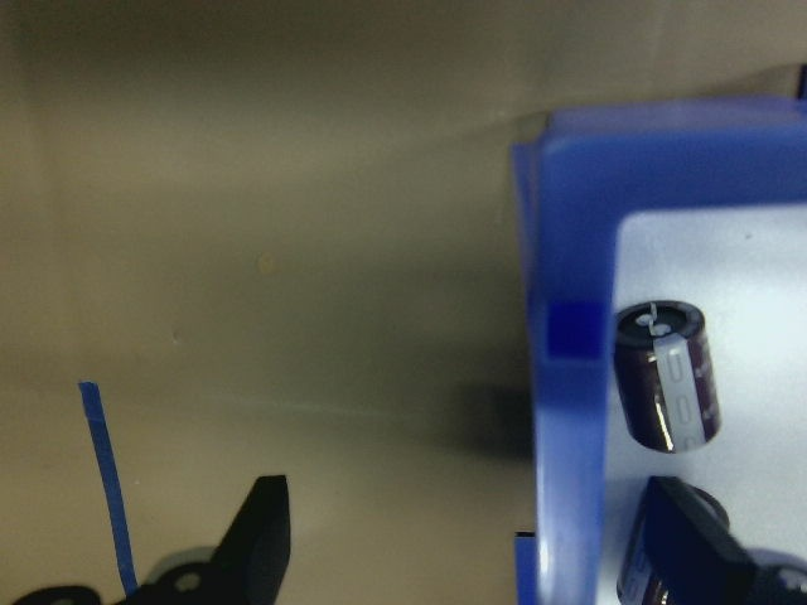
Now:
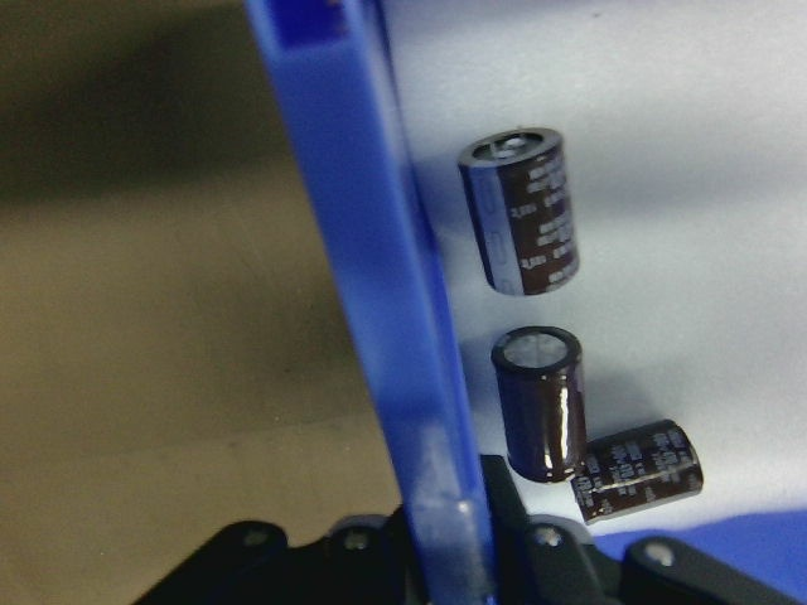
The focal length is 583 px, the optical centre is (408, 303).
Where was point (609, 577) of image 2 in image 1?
on the gripper
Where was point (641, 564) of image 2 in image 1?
on the gripper
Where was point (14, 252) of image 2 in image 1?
out of view
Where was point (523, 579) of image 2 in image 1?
on the gripper
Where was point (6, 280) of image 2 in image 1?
out of view
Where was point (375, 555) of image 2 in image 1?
on the gripper
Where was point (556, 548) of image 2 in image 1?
on the gripper
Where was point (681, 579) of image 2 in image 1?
on the gripper
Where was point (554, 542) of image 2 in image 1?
on the gripper
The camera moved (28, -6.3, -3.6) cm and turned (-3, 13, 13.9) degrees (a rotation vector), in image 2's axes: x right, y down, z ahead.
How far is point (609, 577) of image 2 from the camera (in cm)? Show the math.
Match in image 1: it moves with the camera, so can't triangulate
Depth by eye ≈ 10.0 cm
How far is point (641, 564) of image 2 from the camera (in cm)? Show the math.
Match in image 1: it moves with the camera, so can't triangulate
Depth by eye ≈ 10.2 cm
